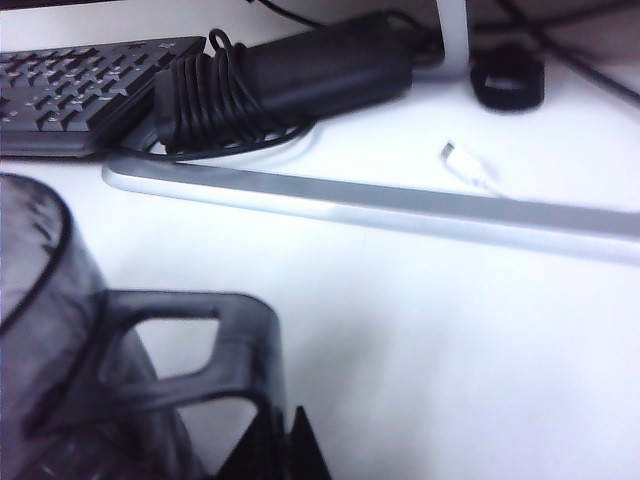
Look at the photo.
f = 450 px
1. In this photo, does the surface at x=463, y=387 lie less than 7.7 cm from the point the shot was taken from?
No
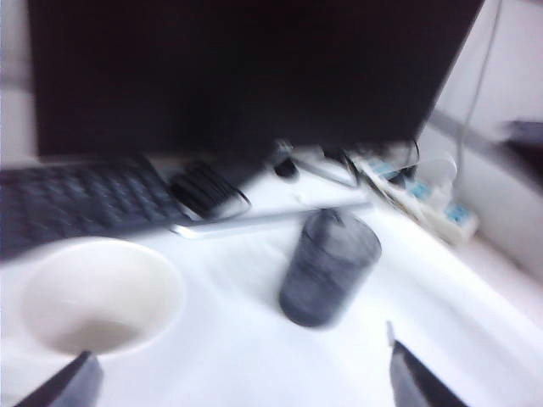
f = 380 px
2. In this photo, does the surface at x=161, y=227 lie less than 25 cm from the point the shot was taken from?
No
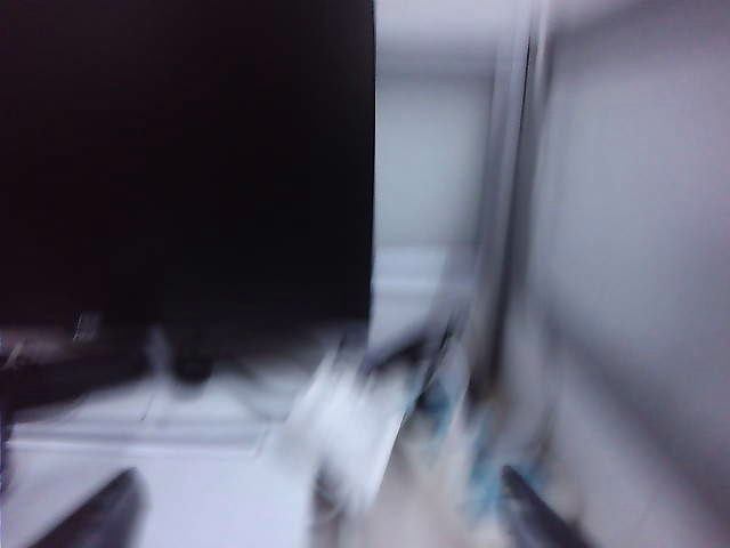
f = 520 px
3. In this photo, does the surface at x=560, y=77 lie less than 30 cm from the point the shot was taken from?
No
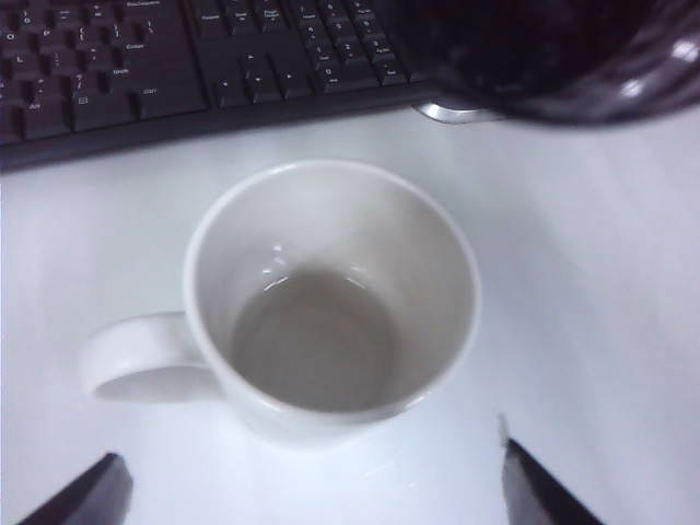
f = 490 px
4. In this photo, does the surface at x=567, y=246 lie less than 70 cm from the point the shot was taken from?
Yes
